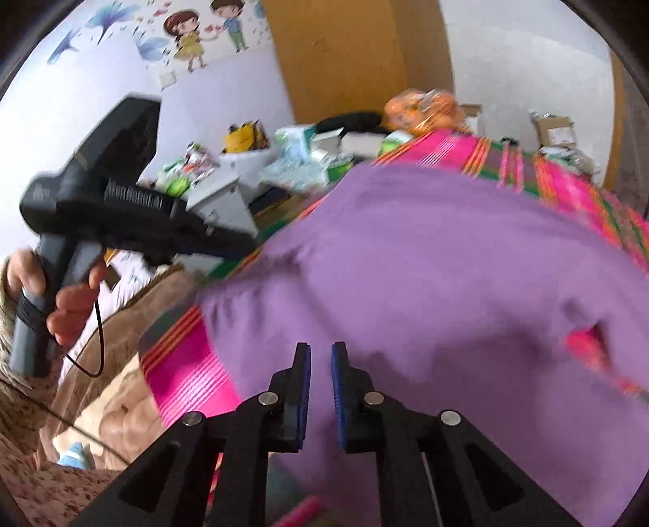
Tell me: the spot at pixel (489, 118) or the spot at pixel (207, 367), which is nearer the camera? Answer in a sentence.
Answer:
Looking at the spot at pixel (489, 118) and the spot at pixel (207, 367), what sits nearer the lens is the spot at pixel (207, 367).
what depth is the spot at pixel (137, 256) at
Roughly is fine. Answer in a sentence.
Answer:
Relative to the camera, the spot at pixel (137, 256) sits at a depth of 75 cm.
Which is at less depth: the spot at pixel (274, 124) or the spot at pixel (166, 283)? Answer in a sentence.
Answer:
Between the spot at pixel (274, 124) and the spot at pixel (166, 283), the one closer to the camera is the spot at pixel (166, 283).
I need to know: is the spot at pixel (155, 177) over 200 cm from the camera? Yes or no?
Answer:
no
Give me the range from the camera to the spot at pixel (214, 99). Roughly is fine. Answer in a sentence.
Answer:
From the viewpoint of this photo, the spot at pixel (214, 99) is 97 cm away.
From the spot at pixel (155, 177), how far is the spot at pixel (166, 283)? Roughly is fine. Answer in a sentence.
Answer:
The spot at pixel (155, 177) and the spot at pixel (166, 283) sit about 69 cm from each other.
